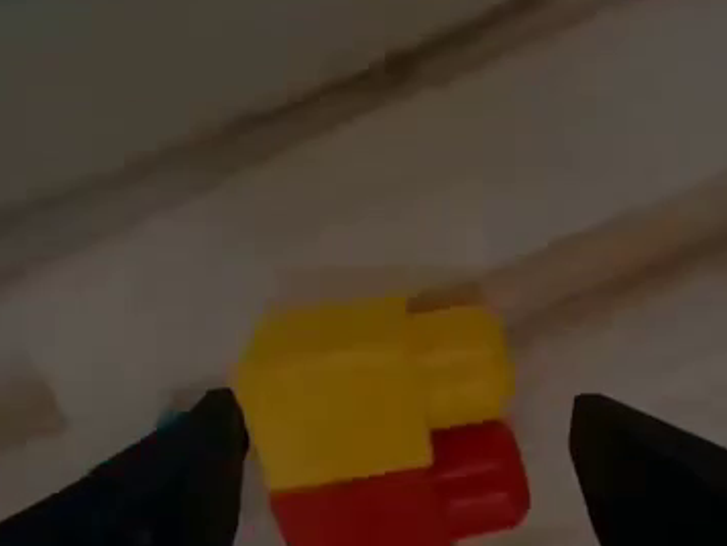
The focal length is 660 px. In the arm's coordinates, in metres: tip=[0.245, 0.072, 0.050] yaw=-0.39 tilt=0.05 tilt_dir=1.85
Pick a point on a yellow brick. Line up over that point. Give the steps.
Yellow brick: at (459, 343)
Going straight down, the gripper lands at: (413, 385)
Error right in the image ≈ 0.009 m
Error up in the image ≈ 0.005 m
Image right, in the arm's axes = (cos(yaw), sin(yaw)) = (cos(-0.39), sin(-0.39)) = (0.925, -0.380)
Image up, in the arm's axes = (-sin(yaw), cos(yaw)) = (0.380, 0.925)
Move = error right · image right + error up · image up = 0.009 · (0.925, -0.380) + 0.005 · (0.380, 0.925) = (0.010, 0.001) m
New position = tip + move = (0.245, 0.072) + (0.010, 0.001) = (0.255, 0.073) m
Length of the move = √(0.010² + 0.001²) = 0.010 m
Already lined up (within 0.02 m)? 0.010 < 0.02, so yes
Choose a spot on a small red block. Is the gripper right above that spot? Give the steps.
Small red block: at (363, 528)
Going straight down, the gripper lands at: (413, 385)
Error right in the image ≈ -0.010 m
Error up in the image ≈ -0.033 m
Image right, in the arm's axes = (cos(yaw), sin(yaw)) = (cos(-0.39), sin(-0.39)) = (0.925, -0.380)
Image up, in the arm's axes = (-sin(yaw), cos(yaw)) = (0.380, 0.925)
Move = error right · image right + error up · image up = -0.010 · (0.925, -0.380) + (-0.033) · (0.380, 0.925) = (-0.022, -0.027) m
New position = tip + move = (0.245, 0.072) + (-0.022, -0.027) = (0.223, 0.045) m
Length of the move = √((-0.022)² + (-0.027)²) = 0.035 m
Lined up (within 0.02 m)? 0.035 ≥ 0.02, so no
